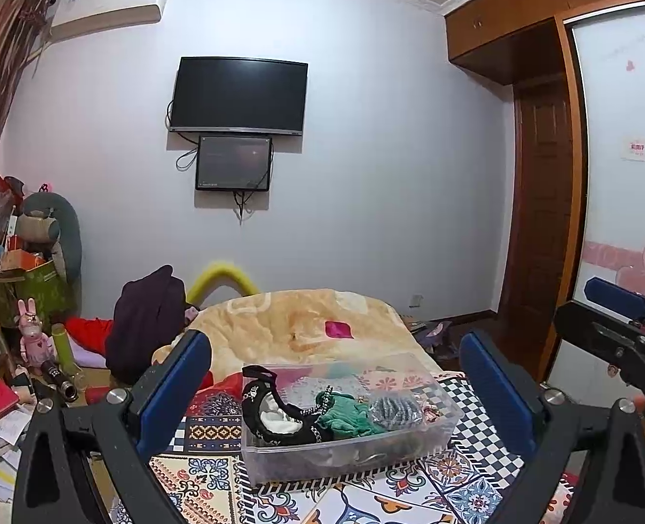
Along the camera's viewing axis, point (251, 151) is 1.48 m out.
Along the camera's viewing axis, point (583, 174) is 0.95 m out.
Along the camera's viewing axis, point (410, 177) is 1.85 m out.
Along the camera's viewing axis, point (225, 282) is 1.65 m out.
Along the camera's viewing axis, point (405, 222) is 1.91 m out.
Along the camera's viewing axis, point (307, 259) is 1.78 m out.
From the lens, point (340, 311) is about 1.00 m away.
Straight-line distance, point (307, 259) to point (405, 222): 0.69 m.
